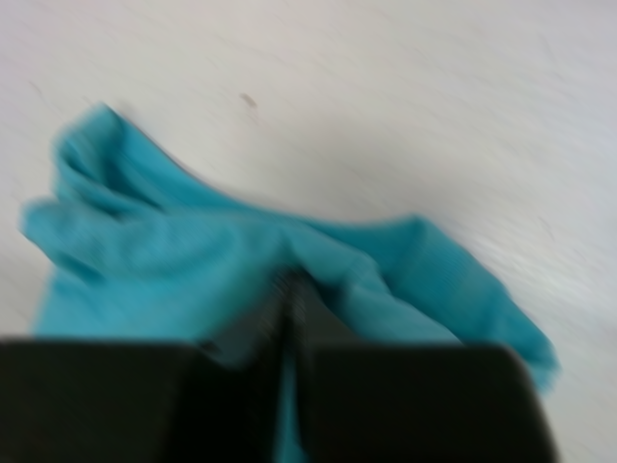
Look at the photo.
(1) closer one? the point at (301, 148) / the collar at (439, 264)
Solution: The collar at (439, 264)
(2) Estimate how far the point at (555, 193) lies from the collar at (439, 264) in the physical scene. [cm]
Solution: About 4.9 cm
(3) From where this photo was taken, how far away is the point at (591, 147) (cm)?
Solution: About 13.0 cm
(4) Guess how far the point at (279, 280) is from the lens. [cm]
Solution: About 13.3 cm
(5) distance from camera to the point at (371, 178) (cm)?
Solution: About 15.1 cm
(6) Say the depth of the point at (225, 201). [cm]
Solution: About 16.5 cm
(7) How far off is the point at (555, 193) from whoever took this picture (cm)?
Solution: About 13.3 cm
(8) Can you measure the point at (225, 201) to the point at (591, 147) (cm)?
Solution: About 14.1 cm
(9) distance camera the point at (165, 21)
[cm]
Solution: About 17.8 cm
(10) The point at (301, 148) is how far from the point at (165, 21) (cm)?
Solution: About 9.4 cm
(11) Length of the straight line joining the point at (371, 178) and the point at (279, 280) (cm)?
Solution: About 5.5 cm
